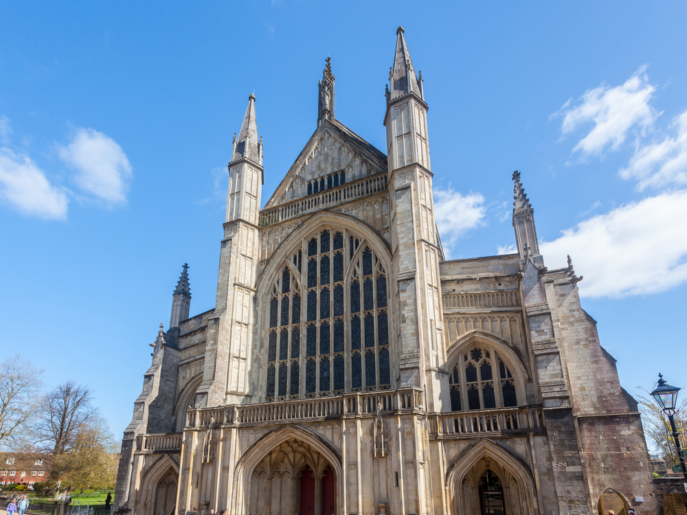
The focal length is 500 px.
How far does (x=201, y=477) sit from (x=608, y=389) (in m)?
14.4

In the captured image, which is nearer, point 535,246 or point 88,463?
point 535,246

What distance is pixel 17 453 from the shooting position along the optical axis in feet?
104

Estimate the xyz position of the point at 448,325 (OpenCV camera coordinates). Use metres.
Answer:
(4.05, 2.63, 19.08)

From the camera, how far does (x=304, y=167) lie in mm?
25016

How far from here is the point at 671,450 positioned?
3056cm

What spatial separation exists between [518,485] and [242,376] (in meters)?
11.3

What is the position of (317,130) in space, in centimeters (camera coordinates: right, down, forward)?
(-133, -659, 2569)

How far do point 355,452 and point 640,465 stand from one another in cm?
889

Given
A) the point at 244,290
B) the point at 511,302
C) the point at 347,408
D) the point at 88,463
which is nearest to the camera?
the point at 347,408

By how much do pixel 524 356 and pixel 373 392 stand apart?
603cm

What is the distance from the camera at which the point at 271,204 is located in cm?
2500

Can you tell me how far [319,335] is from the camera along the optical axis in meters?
20.3

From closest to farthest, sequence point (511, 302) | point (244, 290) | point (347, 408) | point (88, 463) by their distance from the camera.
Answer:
point (347, 408)
point (511, 302)
point (244, 290)
point (88, 463)

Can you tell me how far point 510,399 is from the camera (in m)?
17.8

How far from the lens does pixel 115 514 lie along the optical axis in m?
19.6

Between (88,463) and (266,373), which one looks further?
(88,463)

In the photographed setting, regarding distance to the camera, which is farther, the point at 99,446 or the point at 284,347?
the point at 99,446

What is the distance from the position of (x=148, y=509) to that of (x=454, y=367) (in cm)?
1334

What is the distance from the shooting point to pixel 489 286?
752 inches

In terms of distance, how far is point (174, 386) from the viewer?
2406 centimetres

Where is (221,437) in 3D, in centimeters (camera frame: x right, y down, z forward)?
(-429, 634, 1747)

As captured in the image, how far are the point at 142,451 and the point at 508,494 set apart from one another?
14126 millimetres
